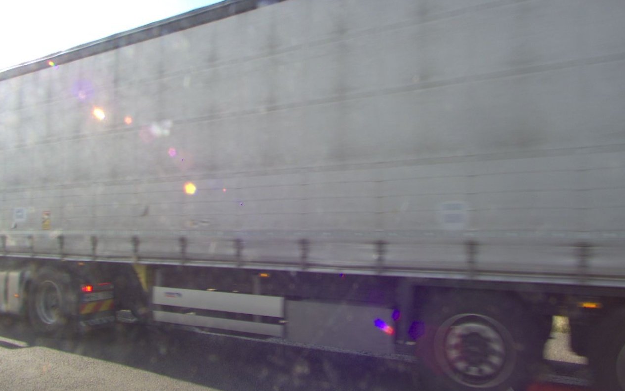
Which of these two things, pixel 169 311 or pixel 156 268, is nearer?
pixel 156 268

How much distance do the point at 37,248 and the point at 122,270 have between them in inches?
48.6

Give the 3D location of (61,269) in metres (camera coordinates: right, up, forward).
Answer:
(-4.10, -1.15, 7.62)

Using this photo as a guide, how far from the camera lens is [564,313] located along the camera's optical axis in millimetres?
4009

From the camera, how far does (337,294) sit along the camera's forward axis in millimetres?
4987

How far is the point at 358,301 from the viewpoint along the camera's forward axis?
488 cm

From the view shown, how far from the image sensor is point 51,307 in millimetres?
6626

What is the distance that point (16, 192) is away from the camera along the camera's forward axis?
7.06 m

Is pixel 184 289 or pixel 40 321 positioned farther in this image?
pixel 40 321

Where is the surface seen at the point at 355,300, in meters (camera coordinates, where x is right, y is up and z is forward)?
(0.43, -1.02, 4.89)

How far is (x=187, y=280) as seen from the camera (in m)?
6.10

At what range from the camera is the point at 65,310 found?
6726 millimetres

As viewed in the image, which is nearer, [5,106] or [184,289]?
[184,289]

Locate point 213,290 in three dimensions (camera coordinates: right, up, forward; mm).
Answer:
(-1236, -1133, 5961)

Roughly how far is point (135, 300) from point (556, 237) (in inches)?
219

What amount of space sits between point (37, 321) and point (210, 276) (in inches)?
155

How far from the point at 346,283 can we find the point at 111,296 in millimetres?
3565

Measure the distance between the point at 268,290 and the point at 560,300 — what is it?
2925mm

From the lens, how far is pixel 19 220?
6991 millimetres

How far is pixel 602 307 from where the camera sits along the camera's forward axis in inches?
152

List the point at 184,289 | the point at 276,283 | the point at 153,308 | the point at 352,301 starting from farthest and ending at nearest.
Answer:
the point at 153,308, the point at 184,289, the point at 276,283, the point at 352,301

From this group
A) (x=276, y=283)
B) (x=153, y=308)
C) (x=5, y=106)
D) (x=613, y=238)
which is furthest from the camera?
(x=5, y=106)

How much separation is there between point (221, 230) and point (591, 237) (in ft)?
11.1
